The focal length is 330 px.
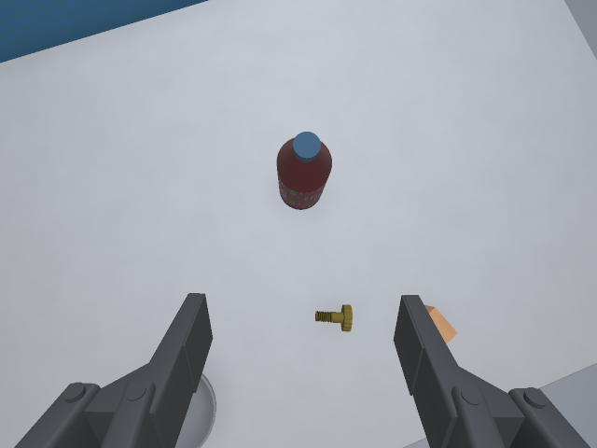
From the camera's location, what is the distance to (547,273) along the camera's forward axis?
0.529m

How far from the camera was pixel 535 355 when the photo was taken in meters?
0.509

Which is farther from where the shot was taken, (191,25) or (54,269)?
(191,25)

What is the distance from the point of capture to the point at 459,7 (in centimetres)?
59.9

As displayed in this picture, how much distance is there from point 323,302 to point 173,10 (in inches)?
22.11

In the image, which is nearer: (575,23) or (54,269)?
(54,269)

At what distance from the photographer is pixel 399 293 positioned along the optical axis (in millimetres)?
517

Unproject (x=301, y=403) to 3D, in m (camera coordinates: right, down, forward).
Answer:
(0.005, 0.265, 0.488)

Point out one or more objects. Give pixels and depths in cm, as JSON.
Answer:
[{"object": "bolt", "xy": [338, 317], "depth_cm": 48.2}, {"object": "bottle", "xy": [303, 170], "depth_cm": 38.2}]

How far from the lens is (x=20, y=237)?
51.3 cm

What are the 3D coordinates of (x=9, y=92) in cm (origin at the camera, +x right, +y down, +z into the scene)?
(-47.8, -21.7, 54.8)

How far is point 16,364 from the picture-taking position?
0.485 metres

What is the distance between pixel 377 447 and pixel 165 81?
0.664 metres

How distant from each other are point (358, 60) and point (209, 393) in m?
0.583

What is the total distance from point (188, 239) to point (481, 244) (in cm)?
46.7

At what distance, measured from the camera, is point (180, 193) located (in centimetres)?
53.1

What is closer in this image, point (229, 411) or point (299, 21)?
point (229, 411)

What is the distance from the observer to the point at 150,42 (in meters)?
0.570
